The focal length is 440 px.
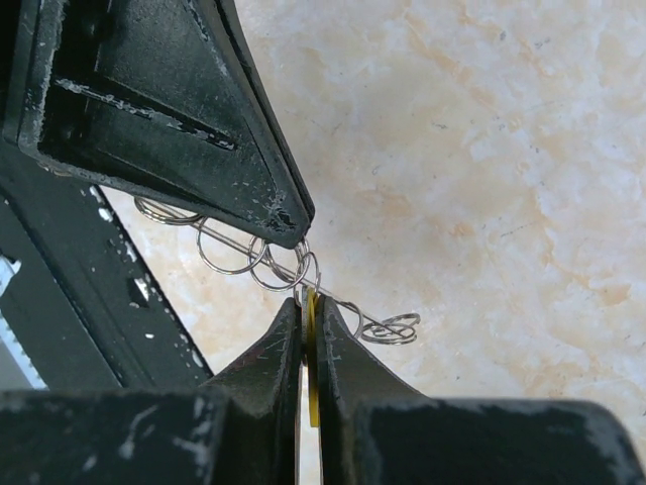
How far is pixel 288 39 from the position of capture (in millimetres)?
295

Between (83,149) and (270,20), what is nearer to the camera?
(83,149)

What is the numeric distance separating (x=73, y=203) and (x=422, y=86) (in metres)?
0.262

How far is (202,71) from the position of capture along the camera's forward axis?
0.394ft

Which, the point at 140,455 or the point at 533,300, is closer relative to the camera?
the point at 140,455

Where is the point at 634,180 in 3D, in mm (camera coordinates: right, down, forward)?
(206, -41, 286)

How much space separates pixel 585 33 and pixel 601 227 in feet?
0.415

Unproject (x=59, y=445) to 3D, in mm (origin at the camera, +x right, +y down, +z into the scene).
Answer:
(-19, 15, 31)

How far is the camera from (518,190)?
29.3 centimetres

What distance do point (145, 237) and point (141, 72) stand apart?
0.712 feet

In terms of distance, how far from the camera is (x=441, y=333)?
12.14 inches

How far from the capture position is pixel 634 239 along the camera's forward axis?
0.291 meters

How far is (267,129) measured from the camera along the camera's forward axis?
5.01 inches

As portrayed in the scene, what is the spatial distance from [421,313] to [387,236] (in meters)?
0.060

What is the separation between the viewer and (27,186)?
318mm

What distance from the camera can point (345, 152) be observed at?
0.300 metres
